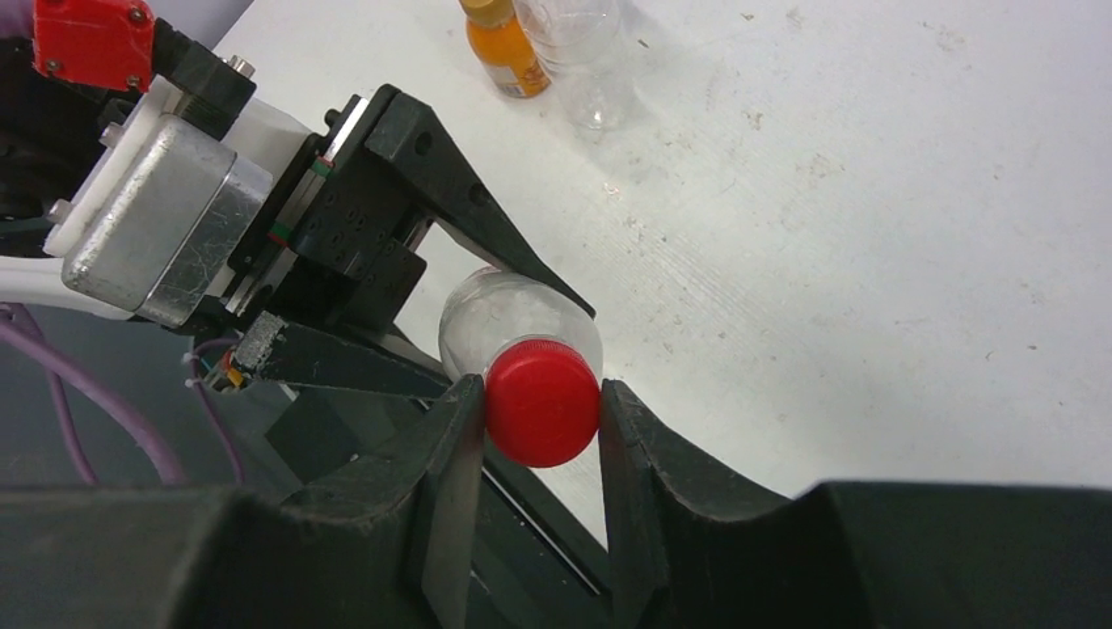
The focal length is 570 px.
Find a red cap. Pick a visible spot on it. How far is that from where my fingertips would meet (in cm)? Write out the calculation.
Where the fingertips would meet: pixel (540, 383), depth ≈ 14.9 cm
Red cap: pixel (542, 385), depth ≈ 14.5 cm
Forward = object depth - fingertip depth = 14.5 - 14.9 = -0.4 cm
Right of the fingertips ≈ 0.1 cm
Down from the fingertips ≈ 0.0 cm
Total distance = sqrt(forward^2 + right^2 + down^2) = sqrt((-0.4)^2 + 0.1^2 + 0.0^2) = 0.4 cm
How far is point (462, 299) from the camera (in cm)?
22.1
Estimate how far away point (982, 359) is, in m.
0.42
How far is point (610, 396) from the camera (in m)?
0.13
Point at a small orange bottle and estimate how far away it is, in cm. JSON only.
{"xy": [500, 45], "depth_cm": 46.2}
